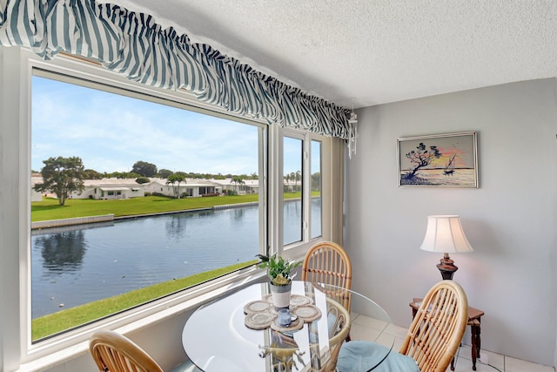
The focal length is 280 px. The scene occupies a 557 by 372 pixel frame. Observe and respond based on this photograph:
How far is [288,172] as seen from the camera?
284 centimetres

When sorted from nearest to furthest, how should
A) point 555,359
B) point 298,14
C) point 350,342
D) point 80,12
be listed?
point 80,12
point 298,14
point 350,342
point 555,359

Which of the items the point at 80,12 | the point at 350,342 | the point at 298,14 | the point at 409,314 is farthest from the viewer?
the point at 409,314

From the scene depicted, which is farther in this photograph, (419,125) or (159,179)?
(419,125)

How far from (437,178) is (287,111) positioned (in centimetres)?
166

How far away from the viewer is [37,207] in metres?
1.30

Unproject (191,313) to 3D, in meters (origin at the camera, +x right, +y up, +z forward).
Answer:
(-0.57, -0.83, 1.80)

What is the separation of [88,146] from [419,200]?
2867 millimetres

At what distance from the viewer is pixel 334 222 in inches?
126

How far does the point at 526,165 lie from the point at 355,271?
6.30 ft

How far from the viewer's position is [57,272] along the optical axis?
1374 millimetres

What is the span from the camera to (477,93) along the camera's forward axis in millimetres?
2559

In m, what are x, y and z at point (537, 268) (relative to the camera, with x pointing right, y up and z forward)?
(2.18, -0.69, 2.31)

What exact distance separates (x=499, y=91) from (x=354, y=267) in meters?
2.25

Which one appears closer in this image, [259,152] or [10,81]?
[10,81]

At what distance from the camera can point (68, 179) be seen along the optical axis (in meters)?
1.40

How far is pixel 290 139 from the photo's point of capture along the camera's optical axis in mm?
2875

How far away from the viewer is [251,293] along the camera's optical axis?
1.98 m

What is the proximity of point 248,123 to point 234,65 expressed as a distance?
0.64 metres

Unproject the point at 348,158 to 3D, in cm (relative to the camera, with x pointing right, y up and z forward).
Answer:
(84, 34, 331)

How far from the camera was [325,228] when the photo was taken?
127 inches

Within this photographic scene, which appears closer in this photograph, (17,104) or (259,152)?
(17,104)

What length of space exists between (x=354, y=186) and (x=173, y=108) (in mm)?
2190
